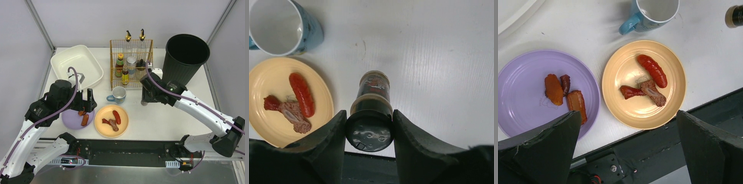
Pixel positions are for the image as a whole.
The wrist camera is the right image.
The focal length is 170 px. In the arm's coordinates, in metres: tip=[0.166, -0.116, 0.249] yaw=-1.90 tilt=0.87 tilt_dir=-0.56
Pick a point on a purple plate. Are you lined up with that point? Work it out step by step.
Purple plate: pixel (518, 95)
Where the gripper would land if it went straight down: (604, 98)
Gap right in the image ≈ -0.166 m
Gap up in the image ≈ 0.008 m
Image right, in the arm's axes = (cos(yaw), sin(yaw)) = (cos(-1.90), sin(-1.90)) = (-0.323, -0.946)
Image up, in the arm's axes = (-sin(yaw), cos(yaw)) = (0.946, -0.323)
Move = gap right * image right + gap up * image up = -0.166 * (-0.323, -0.946) + 0.008 * (0.946, -0.323) = (0.061, 0.154) m
New position = tip + move = (0.166, -0.116) + (0.061, 0.154) = (0.227, 0.038) m
Distance to move = sqrt(0.061^2 + 0.154^2) = 0.166 m
Lined up (within 0.02 m)? 0.166 >= 0.02, so no
